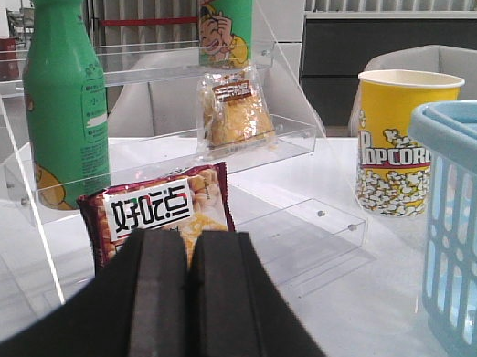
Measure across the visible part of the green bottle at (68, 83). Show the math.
Actual size ≈ 6.3 cm
Edge pixels: (24, 88), (104, 80)
Size in pixels = √((104 - 24)² + (88 - 80)²) = 80 px
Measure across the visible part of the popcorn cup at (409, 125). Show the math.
Actual size ≈ 19.3 cm
Edge pixels: (408, 215), (411, 70)
Size in pixels = √((411 - 408)² + (215 - 70)²) = 145 px
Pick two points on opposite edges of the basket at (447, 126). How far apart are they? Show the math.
Actual size ≈ 20.1 cm
Edge pixels: (445, 101), (445, 348)
Size in pixels = 348 - 101 = 247 px
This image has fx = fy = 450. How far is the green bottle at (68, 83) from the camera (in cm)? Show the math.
Distance = focal length · actual size / size in pixels = 450 · 6.3 / 80 = 35.4 cm
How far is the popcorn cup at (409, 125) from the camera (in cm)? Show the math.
Distance = focal length · actual size / size in pixels = 450 · 19.3 / 145 = 59.9 cm
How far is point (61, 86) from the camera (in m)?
0.35
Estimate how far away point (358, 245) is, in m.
0.53
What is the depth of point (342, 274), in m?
0.47
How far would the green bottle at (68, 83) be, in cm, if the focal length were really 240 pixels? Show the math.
Distance = focal length · actual size / size in pixels = 240 · 6.3 / 80 = 18.9 cm
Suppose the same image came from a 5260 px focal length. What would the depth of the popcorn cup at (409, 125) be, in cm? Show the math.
Distance = focal length · actual size / size in pixels = 5260 · 19.3 / 145 = 700.1 cm
